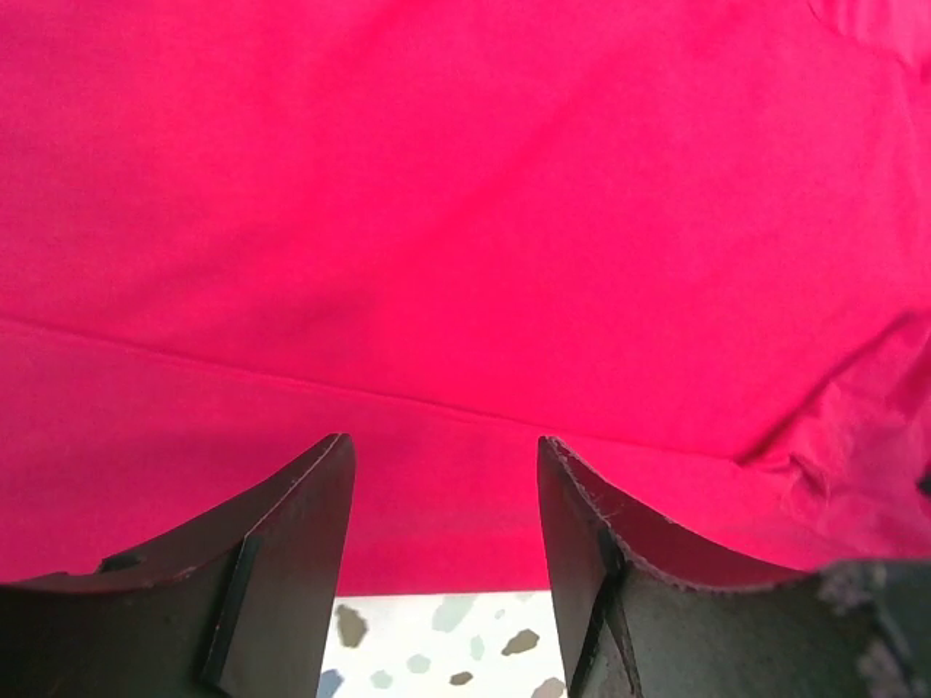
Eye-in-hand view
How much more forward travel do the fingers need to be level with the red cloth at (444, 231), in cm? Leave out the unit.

11.3

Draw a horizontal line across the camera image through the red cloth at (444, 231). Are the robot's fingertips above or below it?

below

